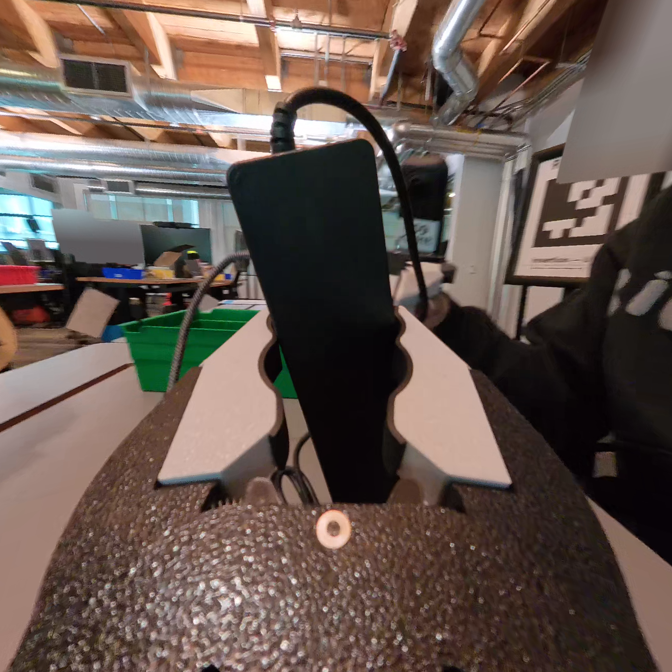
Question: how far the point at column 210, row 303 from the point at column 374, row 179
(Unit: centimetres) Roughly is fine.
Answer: 442

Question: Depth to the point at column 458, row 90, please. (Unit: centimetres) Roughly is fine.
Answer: 272

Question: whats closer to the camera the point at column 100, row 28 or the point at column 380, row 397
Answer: point at column 380, row 397

